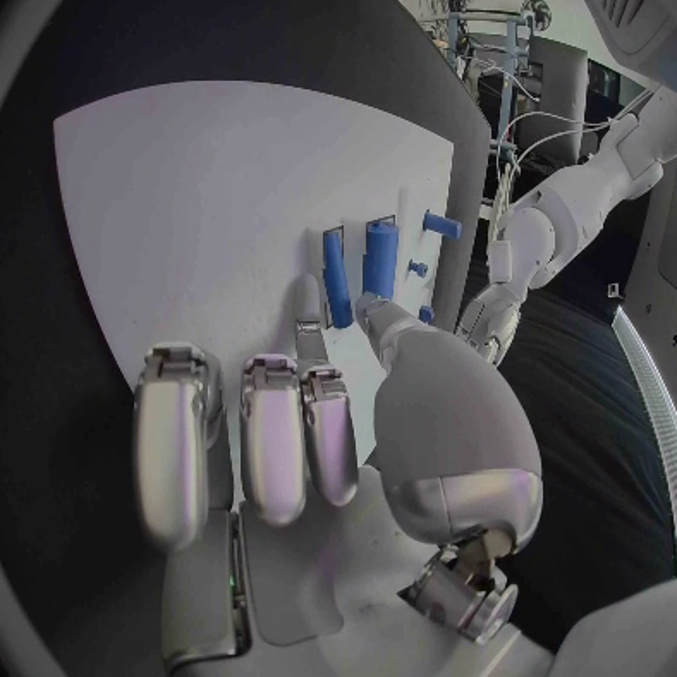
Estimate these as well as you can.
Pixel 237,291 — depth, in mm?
About 114 mm.
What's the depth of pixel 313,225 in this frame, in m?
About 0.140 m.
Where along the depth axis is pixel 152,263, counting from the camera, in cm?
About 7.7 cm.
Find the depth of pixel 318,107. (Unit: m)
About 0.112 m.
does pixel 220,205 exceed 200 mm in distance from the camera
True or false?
False.
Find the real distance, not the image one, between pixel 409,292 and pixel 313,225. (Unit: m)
About 0.176 m.
